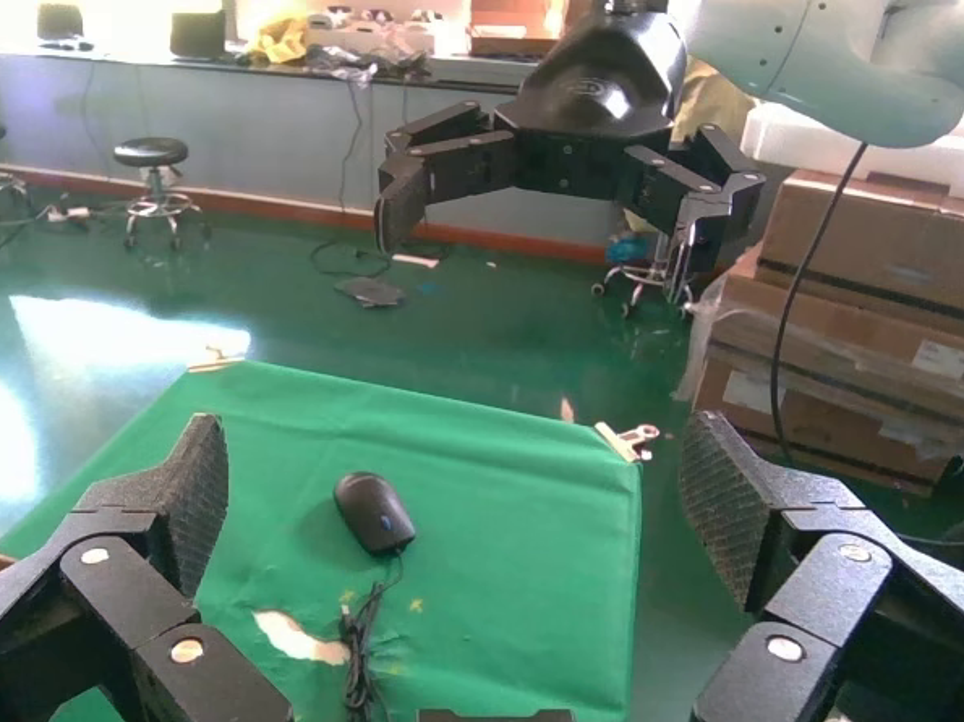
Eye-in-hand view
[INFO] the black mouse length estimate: 3.6 in
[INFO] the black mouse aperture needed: 2.3 in
